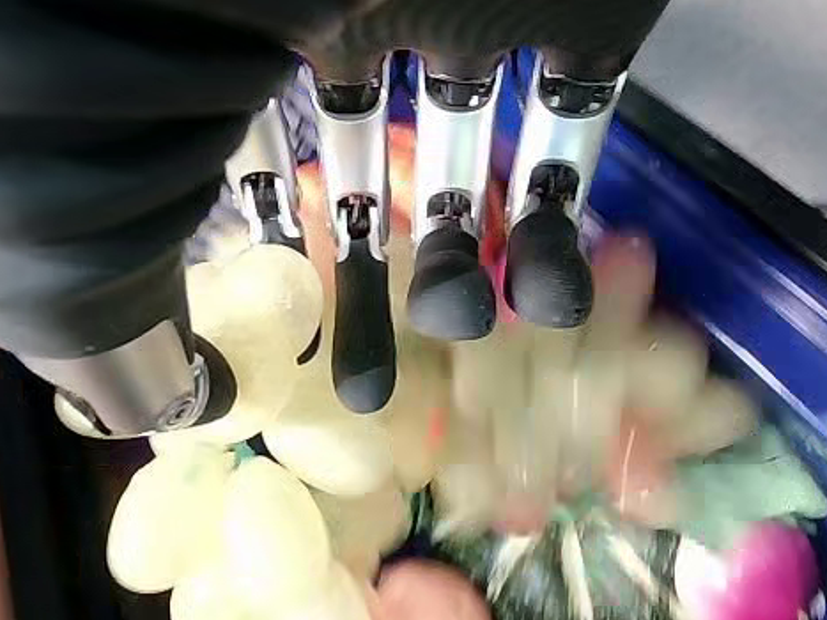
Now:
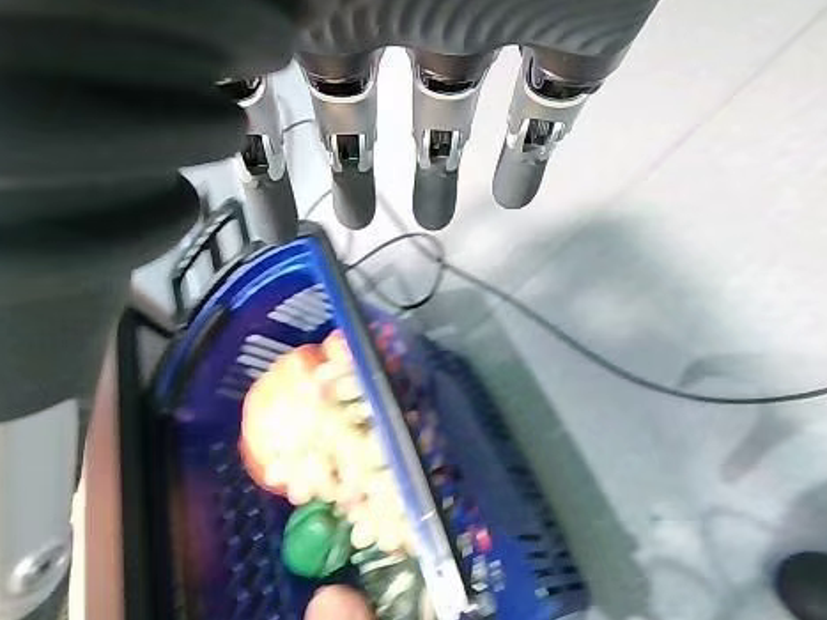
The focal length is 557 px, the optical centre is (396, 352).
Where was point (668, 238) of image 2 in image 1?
[787, 10]
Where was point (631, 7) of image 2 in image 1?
on the gripper
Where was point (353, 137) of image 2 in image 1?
moved
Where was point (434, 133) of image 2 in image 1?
moved
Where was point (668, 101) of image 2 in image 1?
out of view
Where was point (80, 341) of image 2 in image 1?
on the gripper
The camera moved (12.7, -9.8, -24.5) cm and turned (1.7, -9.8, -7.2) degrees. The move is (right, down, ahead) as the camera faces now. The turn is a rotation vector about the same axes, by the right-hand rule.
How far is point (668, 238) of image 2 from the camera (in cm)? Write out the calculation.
Same point in image 1: (787, 10)
Lens distortion: small
Corrected for the turn = (787, 10) rotated by (-1.7, 9.8, 7.2) degrees = (989, 45)
Shift in x = 989 - 668 = 321 px
Pixels from centre = 989 - 396 = 593 px
Depth = (focal length · move right - pixels from centre · move ahead) / shift = (557 · 12.7 - 593 · (-24.5)) / 321 = (7073.9 - (-14528.5)) / 321 = 21602.4 / 321 = 67.3 cm
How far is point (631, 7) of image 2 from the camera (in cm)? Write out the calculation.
Same point in image 1: it moves with the camera, so can't triangulate
Depth by eye ≈ 8.5 cm
